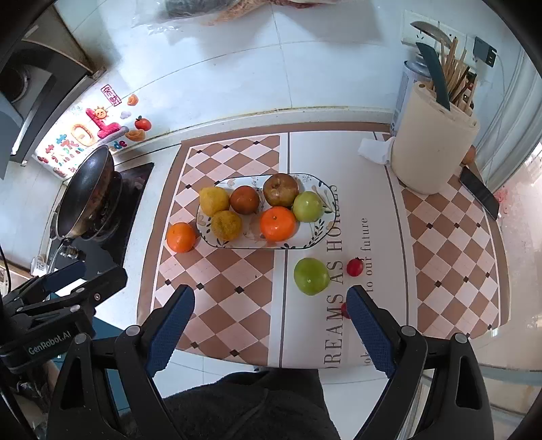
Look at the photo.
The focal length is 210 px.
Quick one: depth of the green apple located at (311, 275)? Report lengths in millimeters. That's 311 millimeters.
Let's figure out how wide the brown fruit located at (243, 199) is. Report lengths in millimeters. 56 millimeters, roughly.
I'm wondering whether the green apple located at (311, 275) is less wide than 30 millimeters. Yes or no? no
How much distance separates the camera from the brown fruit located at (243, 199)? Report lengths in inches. I'd say 14.8 inches.
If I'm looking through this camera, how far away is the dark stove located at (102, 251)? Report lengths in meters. It's roughly 0.479 meters from the lens.
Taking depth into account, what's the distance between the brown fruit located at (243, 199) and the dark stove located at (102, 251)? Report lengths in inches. About 19.1 inches, straight-line.
